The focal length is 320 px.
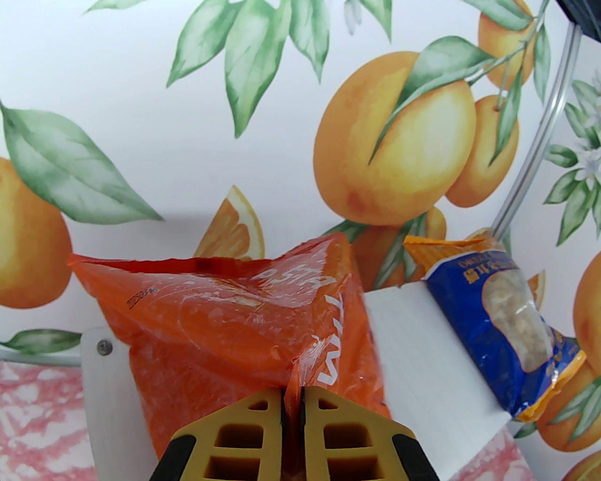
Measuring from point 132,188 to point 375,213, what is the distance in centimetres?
37.0

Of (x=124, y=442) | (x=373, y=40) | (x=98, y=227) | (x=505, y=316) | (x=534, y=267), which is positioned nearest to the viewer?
(x=124, y=442)

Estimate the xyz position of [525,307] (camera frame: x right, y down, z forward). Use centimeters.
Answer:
(26.0, 7.2, 27.2)

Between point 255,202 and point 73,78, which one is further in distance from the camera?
point 255,202

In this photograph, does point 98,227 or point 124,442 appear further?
point 98,227

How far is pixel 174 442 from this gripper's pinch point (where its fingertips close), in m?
0.041

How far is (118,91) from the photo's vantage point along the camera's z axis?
0.886 feet

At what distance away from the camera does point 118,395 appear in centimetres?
16.0

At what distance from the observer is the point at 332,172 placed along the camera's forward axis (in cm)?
43.3

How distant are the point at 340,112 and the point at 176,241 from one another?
0.278 metres

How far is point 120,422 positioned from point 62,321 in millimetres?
408

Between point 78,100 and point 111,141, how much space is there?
6.8cm

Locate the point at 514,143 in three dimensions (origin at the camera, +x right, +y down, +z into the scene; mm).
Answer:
(475, -210, 519)

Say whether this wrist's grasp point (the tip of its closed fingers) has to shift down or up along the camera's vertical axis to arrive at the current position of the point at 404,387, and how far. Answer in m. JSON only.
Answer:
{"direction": "down", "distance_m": 0.073}

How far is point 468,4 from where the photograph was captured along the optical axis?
0.303m

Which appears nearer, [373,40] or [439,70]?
[373,40]

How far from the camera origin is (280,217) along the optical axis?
1.486ft

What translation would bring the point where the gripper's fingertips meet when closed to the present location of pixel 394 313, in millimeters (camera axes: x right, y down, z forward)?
(106, 23, 204)

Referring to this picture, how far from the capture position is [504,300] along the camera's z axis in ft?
0.922

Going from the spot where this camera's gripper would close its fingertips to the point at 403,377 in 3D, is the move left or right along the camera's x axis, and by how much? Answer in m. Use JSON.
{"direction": "right", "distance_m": 0.098}

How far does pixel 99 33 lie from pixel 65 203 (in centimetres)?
21.3

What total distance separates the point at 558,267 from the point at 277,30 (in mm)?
729

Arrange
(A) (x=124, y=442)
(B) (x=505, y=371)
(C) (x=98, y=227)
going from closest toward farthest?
(A) (x=124, y=442) → (B) (x=505, y=371) → (C) (x=98, y=227)

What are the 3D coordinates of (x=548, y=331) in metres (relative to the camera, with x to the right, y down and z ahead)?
(0.291, 0.101, 0.251)

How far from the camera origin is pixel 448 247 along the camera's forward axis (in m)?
0.352

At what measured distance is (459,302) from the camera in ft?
0.968

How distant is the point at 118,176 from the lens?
33.0 centimetres
